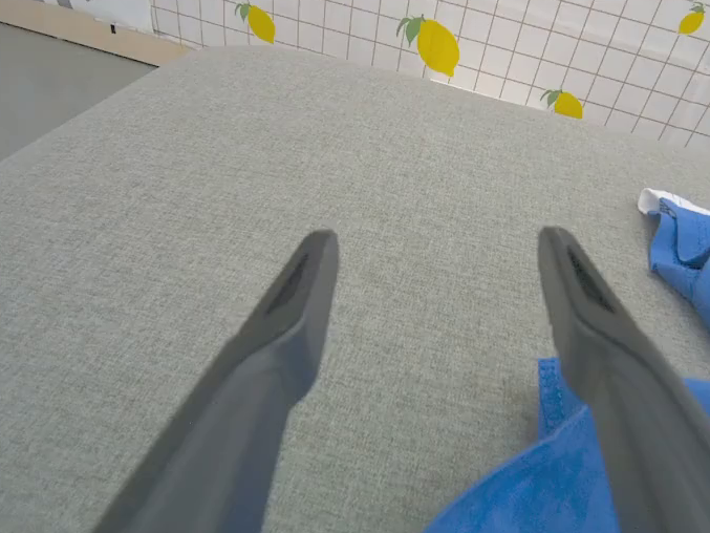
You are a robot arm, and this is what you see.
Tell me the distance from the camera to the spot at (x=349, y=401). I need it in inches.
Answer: 7.6 inches
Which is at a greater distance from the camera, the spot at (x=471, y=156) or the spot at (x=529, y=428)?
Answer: the spot at (x=471, y=156)
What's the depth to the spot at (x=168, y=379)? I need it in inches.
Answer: 7.8 inches
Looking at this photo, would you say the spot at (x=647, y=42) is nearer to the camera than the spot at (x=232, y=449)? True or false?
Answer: false
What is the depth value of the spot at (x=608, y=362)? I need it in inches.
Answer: 2.9 inches
